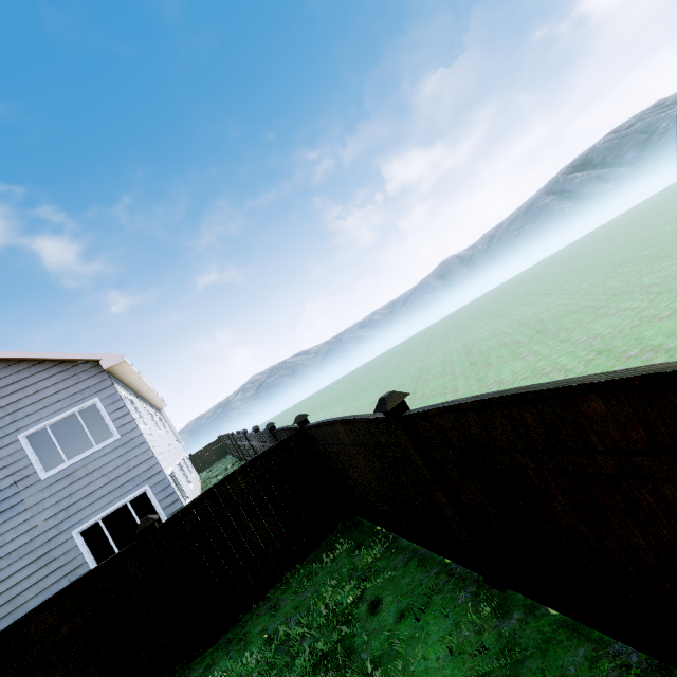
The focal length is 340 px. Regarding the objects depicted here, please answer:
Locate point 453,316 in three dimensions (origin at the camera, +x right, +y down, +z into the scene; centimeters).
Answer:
(1337, -253, 3944)

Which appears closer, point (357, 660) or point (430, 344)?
point (357, 660)

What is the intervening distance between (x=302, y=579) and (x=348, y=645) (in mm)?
2023

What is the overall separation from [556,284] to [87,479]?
2382 centimetres

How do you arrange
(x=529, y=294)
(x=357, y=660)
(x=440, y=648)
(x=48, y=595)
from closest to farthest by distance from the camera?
1. (x=440, y=648)
2. (x=357, y=660)
3. (x=48, y=595)
4. (x=529, y=294)

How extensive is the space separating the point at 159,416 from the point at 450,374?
17949mm

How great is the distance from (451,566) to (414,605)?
0.62m

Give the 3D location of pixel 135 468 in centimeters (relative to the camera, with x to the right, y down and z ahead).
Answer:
(-598, 383, 999)

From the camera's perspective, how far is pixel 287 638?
4.54 metres

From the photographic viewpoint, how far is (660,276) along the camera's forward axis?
1038 cm

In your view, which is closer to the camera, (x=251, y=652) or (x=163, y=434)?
(x=251, y=652)

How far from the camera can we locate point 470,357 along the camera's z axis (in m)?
14.2

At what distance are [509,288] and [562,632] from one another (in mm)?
34973

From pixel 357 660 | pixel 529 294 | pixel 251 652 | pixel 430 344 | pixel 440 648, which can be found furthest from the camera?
pixel 430 344

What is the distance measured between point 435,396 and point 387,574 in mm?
7462

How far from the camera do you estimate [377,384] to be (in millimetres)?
23203

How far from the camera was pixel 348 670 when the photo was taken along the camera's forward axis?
3.49 m

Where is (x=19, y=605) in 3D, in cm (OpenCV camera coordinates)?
(-789, 661, 838)

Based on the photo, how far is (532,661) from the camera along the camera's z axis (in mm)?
2688

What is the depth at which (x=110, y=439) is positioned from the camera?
9.95 m

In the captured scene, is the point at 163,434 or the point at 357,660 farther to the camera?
the point at 163,434

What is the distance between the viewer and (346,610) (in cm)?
434

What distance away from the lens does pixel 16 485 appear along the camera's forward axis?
8938 mm
